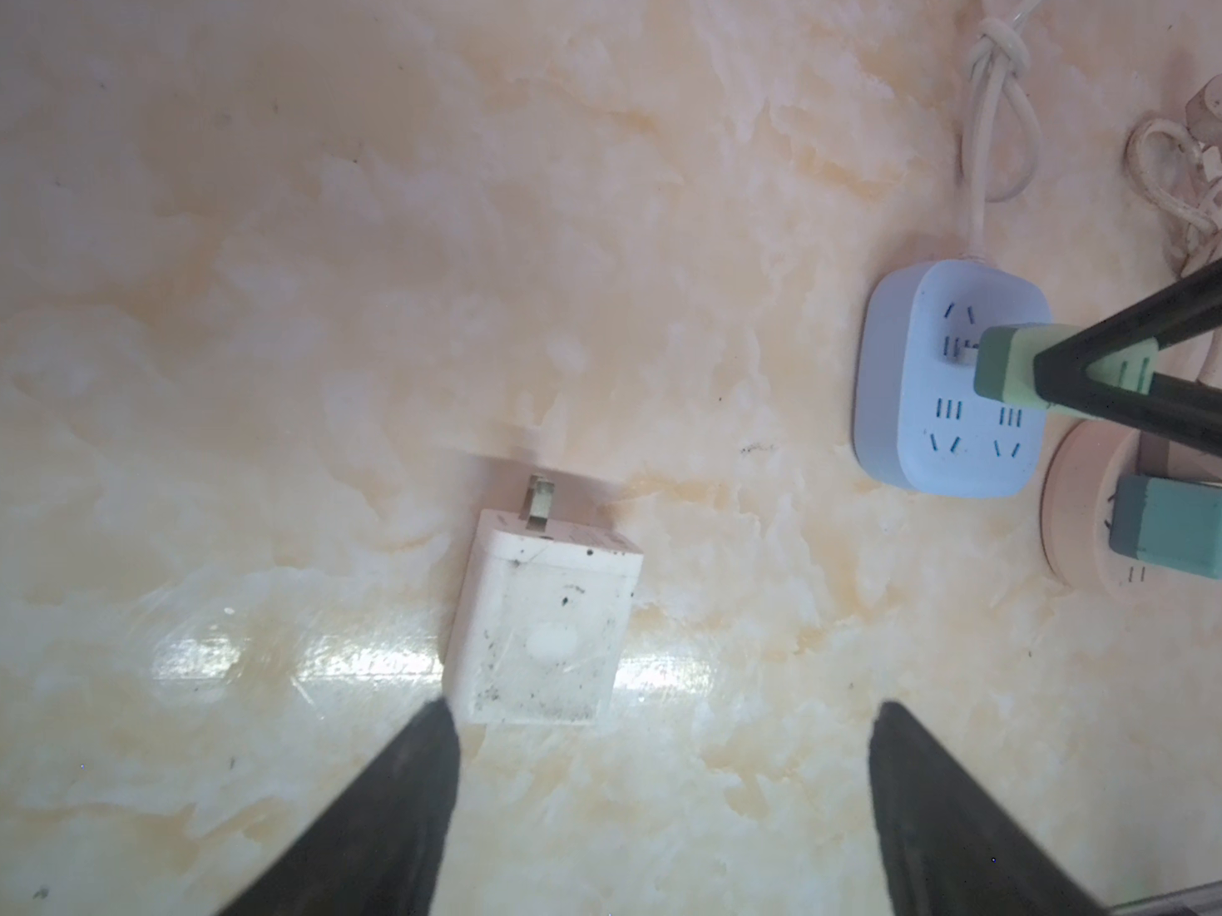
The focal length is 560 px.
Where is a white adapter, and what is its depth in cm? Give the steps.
Location: (543, 617)
Edge pixels: (461, 590), (626, 628)
Apparent size = sqrt((626 - 461)^2 + (628 - 590)^2) = 169 px
Actual size ≈ 5.5 cm
Distance = focal length * actual size / apparent size = 560 * 5.5 / 169 = 18.2 cm
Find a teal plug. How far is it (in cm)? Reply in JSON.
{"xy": [1177, 536], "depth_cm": 28.1}
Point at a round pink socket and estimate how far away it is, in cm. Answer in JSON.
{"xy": [1081, 480], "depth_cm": 30.9}
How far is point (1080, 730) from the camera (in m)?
0.363
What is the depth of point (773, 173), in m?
0.235
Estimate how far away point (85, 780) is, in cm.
15.8
